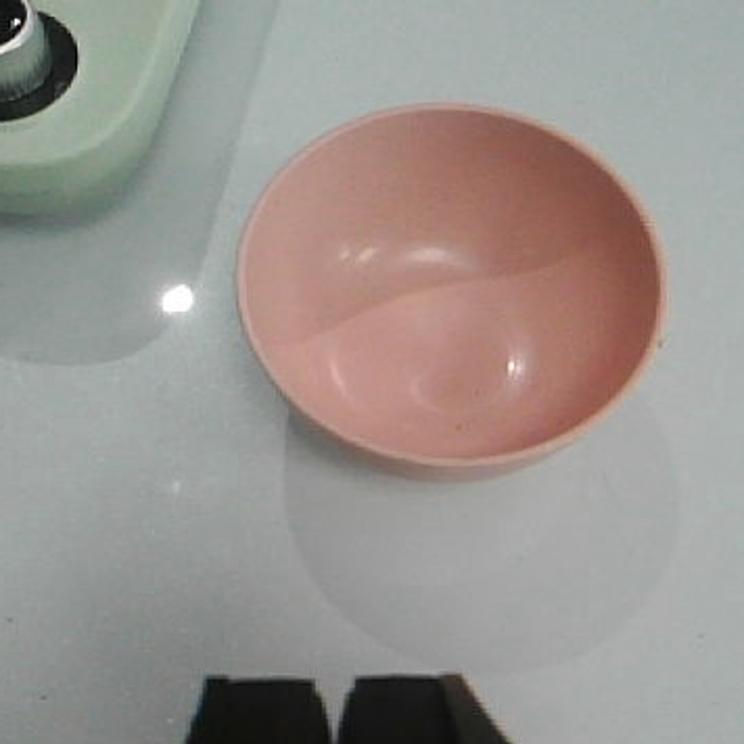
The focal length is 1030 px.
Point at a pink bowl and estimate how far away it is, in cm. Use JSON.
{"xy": [450, 272], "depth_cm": 36.6}
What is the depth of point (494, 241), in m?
0.36
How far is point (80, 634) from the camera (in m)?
0.34
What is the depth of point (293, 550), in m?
0.35
